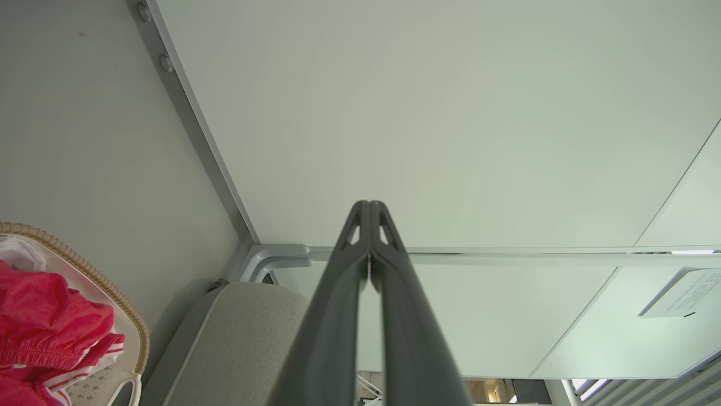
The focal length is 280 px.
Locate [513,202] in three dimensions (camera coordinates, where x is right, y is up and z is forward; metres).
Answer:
(0.402, 0.029, 0.721)

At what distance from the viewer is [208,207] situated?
0.79 metres

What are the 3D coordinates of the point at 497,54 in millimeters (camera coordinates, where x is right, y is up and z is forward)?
(264, 311, 524)

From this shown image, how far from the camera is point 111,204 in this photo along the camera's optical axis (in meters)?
0.50

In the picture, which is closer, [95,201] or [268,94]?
[95,201]

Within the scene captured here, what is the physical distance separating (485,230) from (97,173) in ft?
2.96

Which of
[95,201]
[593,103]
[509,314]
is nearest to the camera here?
[95,201]

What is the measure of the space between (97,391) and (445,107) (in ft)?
2.56

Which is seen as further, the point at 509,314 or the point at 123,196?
the point at 509,314

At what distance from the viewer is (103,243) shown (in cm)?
48.1

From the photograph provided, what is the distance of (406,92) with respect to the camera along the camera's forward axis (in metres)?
0.58

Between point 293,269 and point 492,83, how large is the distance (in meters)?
0.77

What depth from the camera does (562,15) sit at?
47.2cm

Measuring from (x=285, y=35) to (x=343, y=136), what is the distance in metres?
0.23

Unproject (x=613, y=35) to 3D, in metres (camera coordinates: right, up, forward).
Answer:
(0.462, 0.329, 0.472)

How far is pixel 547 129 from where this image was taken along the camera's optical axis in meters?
0.60

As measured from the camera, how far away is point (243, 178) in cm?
72.7

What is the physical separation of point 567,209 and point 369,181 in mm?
529

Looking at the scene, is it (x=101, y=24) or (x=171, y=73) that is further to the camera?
(x=171, y=73)

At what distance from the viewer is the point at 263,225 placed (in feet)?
2.71

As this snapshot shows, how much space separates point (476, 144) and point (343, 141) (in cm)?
31.1

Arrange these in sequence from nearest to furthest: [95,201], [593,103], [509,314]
[95,201] < [593,103] < [509,314]

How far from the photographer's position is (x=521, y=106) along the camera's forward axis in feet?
1.89
